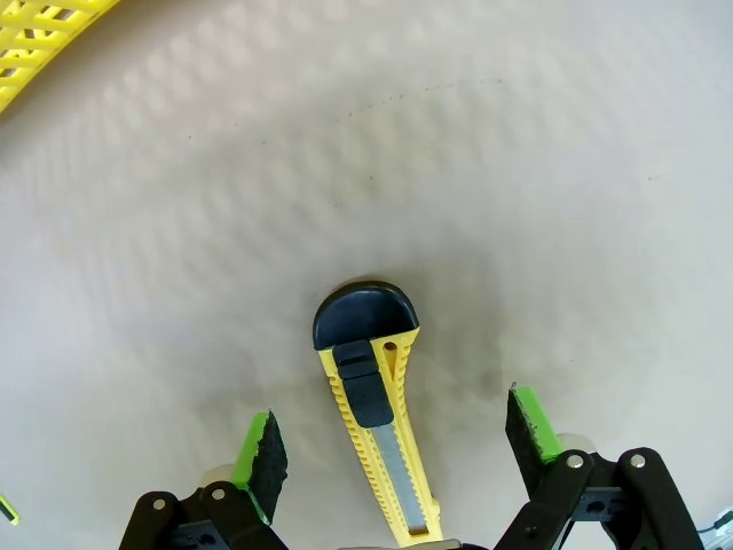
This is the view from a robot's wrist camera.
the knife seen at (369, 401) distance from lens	14.5 centimeters.
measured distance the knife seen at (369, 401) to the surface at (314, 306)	4.0 centimeters.
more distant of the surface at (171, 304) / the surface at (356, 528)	The surface at (356, 528).
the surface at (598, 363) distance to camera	14.9 centimeters.
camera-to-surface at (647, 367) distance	14.9 centimeters.
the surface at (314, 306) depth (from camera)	14.8 centimeters.
